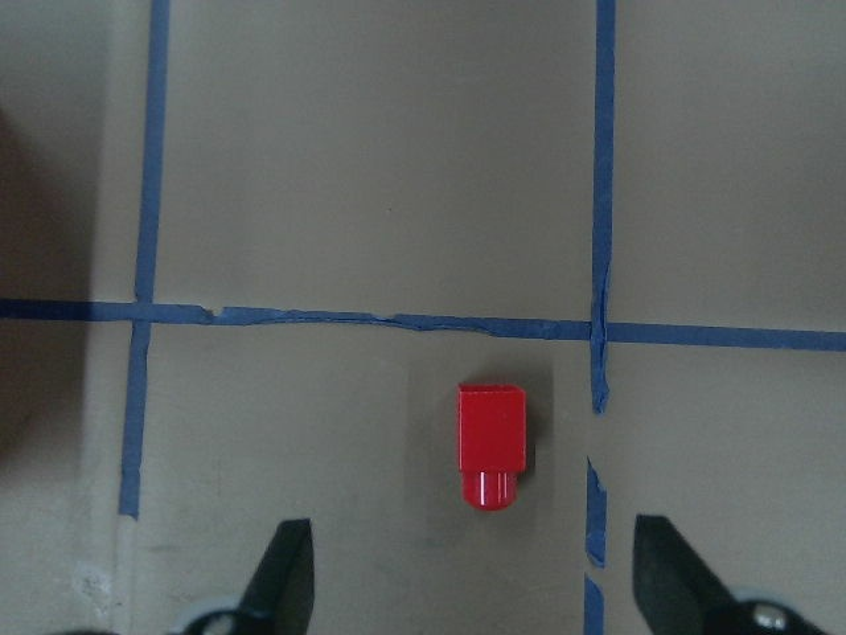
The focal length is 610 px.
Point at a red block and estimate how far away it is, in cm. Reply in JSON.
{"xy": [492, 410], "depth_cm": 28.4}
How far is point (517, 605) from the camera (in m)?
0.313
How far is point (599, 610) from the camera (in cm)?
31.3
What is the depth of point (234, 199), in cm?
32.1
